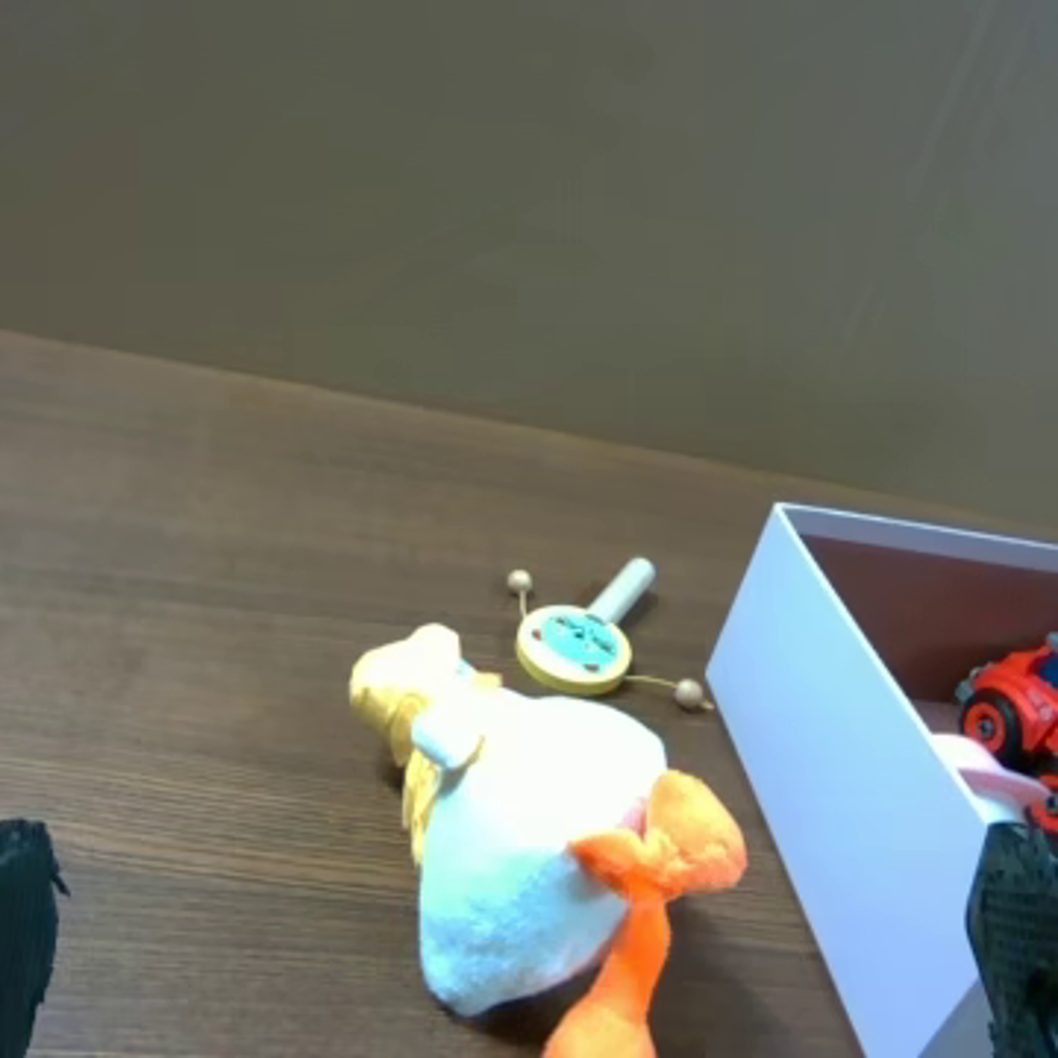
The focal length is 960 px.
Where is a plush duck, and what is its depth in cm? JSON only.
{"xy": [565, 836], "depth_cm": 23.7}
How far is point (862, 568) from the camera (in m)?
0.400
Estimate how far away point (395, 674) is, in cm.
31.3
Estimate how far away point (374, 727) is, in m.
0.318
